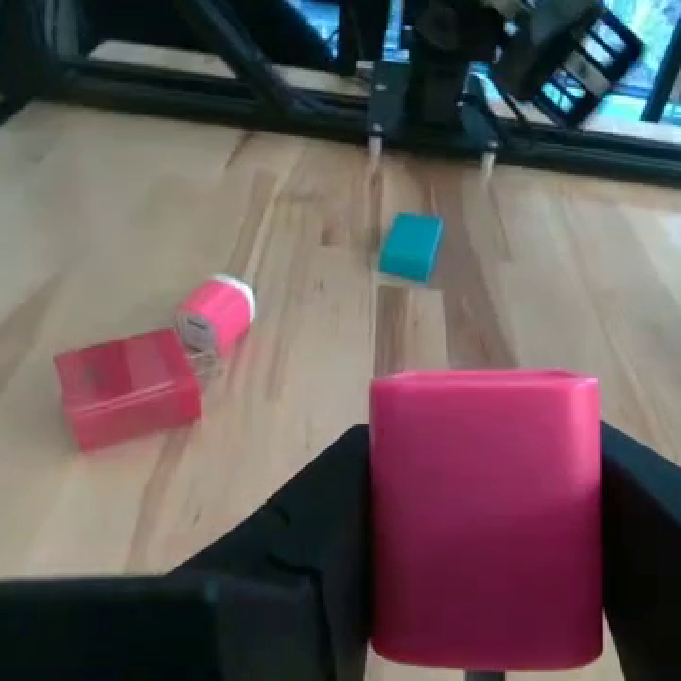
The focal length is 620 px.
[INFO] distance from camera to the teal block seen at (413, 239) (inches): 17.3
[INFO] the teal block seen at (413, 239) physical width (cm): 3.6
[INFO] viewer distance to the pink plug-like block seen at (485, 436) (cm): 7.9
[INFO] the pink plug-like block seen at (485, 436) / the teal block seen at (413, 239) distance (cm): 37.1
